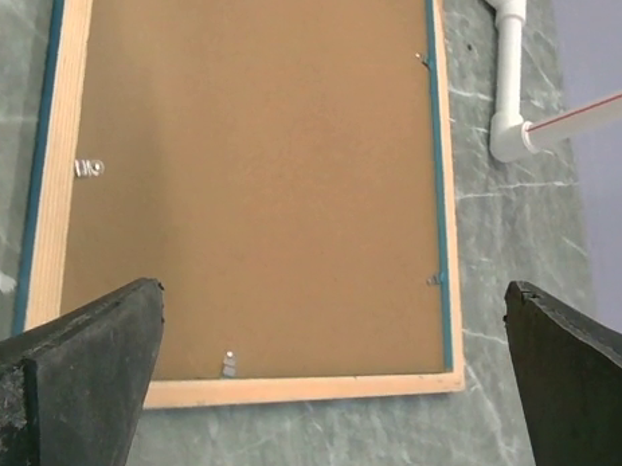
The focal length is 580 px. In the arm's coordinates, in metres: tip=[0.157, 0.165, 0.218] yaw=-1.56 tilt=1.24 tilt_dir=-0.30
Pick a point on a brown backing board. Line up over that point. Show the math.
Brown backing board: pixel (261, 199)
Spot straight below the gripper: (69, 334)
Error right in the image ≈ 0.113 m
Error up in the image ≈ 0.097 m
Image right, in the arm's axes = (cos(yaw), sin(yaw)) = (cos(-1.56), sin(-1.56)) = (0.011, -1.000)
Image up, in the arm's axes = (-sin(yaw), cos(yaw)) = (1.000, 0.011)
Move = error right × image right + error up × image up = 0.113 × (0.011, -1.000) + 0.097 × (1.000, 0.011) = (0.098, -0.112) m
New position = tip + move = (0.157, 0.165) + (0.098, -0.112) = (0.255, 0.053) m
Distance to move = √(0.098² + (-0.112)²) = 0.149 m
Already lined up (within 0.02 m)? 0.149 ≥ 0.02, so no
